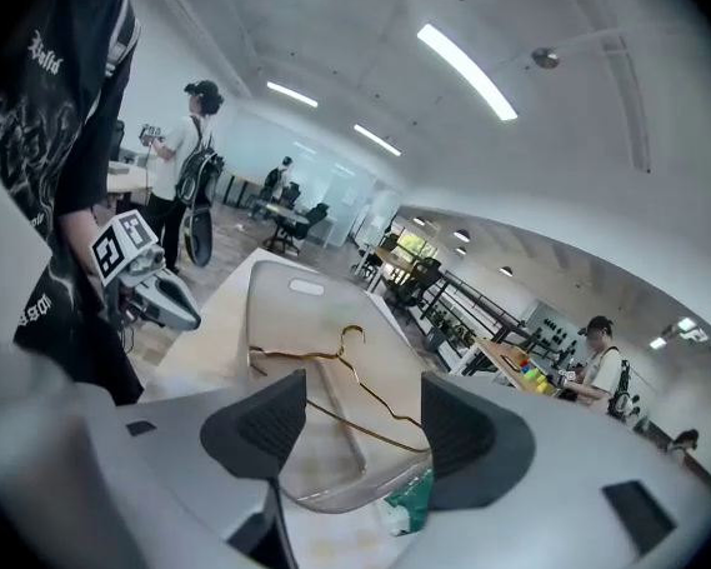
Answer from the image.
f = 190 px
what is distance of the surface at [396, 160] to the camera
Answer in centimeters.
501.7 cm, roughly.
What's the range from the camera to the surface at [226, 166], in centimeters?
It's roughly 413.5 cm from the lens.
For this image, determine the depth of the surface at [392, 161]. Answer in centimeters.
Roughly 503.1 cm from the viewpoint.
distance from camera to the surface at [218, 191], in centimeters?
428.6 cm, roughly.
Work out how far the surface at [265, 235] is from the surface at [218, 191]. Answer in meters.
Best guess: 2.517 m.
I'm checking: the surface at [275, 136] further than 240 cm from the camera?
yes
